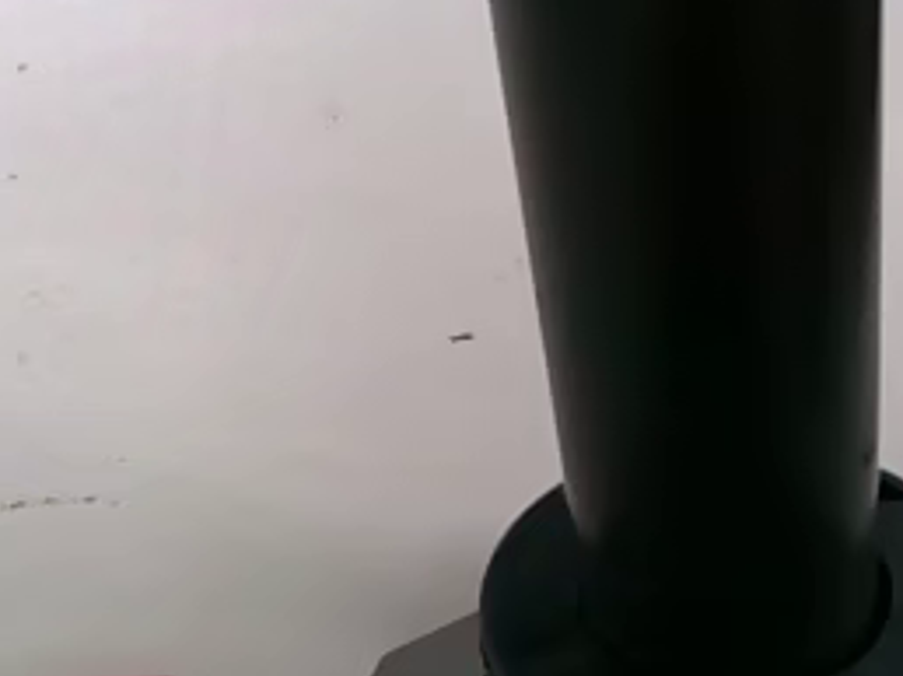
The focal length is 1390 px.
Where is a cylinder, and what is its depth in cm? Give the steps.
Location: (673, 148)
Edge pixels: (519, 180), (876, 180)
Size in pixels = 876 - 519 = 357 px
Actual size: about 1.6 cm
Distance from the camera = focal length * actual size / size in pixels = 1390 * 1.6 / 357 = 6.2 cm
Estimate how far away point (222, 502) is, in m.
0.124
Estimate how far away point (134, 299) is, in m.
0.145
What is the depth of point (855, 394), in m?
0.067
